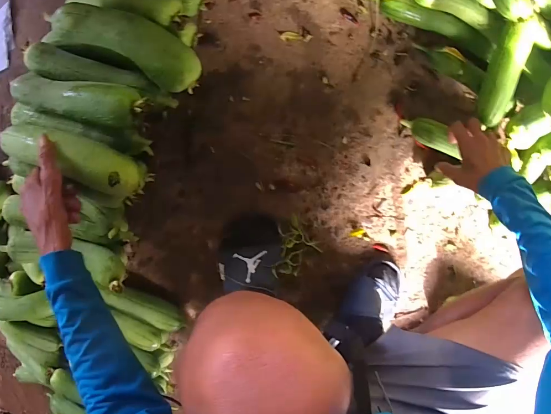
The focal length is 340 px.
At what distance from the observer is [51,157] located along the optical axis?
347 millimetres

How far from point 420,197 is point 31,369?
0.950m

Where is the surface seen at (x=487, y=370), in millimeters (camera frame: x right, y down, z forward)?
(276, 210, 342)

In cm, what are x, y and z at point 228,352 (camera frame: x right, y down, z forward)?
(-2.7, 7.8, 17.2)

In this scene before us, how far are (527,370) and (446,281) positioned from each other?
14.74 inches

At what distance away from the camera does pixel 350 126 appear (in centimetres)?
56.3

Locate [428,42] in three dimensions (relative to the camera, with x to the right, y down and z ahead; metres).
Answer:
(0.258, -0.301, 0.509)

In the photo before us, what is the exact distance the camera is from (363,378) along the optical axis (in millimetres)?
372

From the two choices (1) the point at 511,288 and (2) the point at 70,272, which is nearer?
(2) the point at 70,272

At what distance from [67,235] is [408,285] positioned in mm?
645

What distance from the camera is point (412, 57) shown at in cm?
52.2

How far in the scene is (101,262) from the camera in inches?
19.32

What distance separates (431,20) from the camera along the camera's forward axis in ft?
1.482

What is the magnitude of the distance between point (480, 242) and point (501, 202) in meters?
0.334

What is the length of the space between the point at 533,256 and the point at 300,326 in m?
0.320

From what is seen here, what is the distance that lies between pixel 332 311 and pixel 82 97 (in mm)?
594

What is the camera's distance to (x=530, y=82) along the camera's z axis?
0.484m

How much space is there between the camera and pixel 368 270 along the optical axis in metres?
0.624

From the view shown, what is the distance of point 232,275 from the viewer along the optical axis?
0.578 metres
